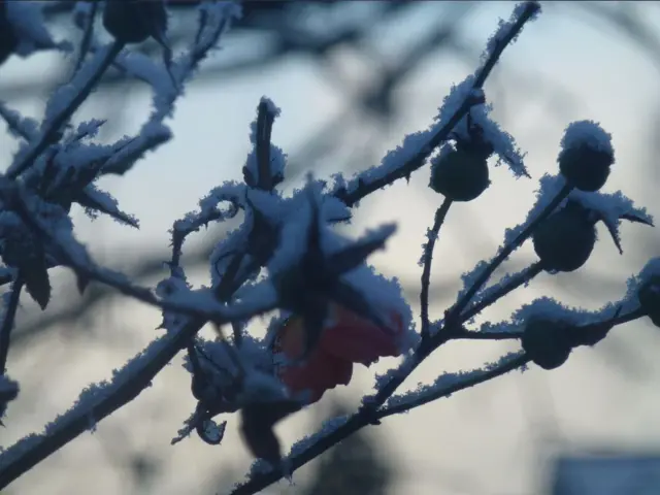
Estimate depth: the red flower petal at (333, 351). Roughly is fine.

It's roughly 221 mm from the lens.

Using depth, how far is the green seed pod at (565, 238) from the stem at (457, 386)? Roughly is fine.

The distance is about 32 mm.

Kindly provide the distance between the surface at (71, 150) and the red flower petal at (333, 351). Roughly is fine.

Best guess: 51 mm.

